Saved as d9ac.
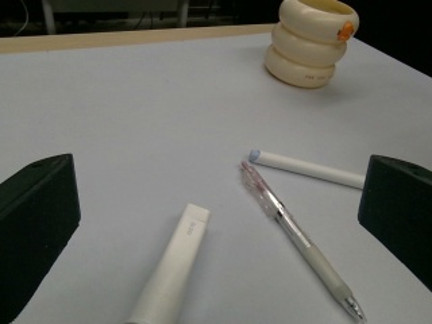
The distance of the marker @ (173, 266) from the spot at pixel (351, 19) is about 361 mm.
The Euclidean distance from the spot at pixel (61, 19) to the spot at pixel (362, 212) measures 2147 mm.
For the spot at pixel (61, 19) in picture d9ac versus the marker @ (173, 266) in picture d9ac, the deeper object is the spot at pixel (61, 19) in picture d9ac.
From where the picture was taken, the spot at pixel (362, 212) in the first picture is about 95 mm away.
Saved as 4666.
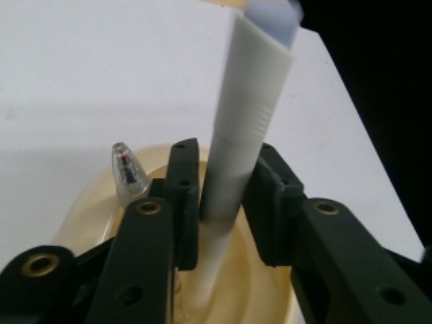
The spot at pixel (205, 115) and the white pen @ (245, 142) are 192 mm apart.
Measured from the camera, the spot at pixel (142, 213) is 70 mm away.
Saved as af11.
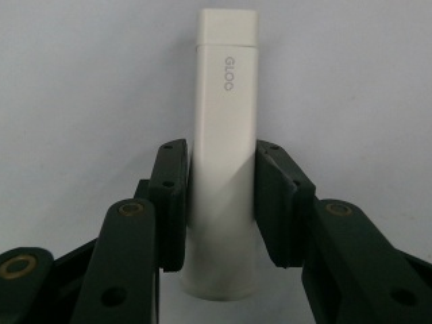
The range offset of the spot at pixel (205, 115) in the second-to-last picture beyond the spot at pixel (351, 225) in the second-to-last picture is 200 mm.
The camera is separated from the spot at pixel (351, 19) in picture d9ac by 365 mm.
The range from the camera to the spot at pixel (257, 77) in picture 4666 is 71 mm.
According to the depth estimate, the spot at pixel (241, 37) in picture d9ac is 532 mm from the camera.
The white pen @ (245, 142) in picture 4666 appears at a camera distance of 82 mm.
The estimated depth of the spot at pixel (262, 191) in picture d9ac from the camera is 252 mm.
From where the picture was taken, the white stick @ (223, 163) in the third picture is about 82 mm away.
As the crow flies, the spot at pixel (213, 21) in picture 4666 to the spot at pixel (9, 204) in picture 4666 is 280 mm.
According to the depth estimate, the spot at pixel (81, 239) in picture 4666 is 78 mm from the camera.
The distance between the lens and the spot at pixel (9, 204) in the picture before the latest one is 159 mm.
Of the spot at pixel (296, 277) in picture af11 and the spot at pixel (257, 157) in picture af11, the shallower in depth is the spot at pixel (257, 157) in picture af11.
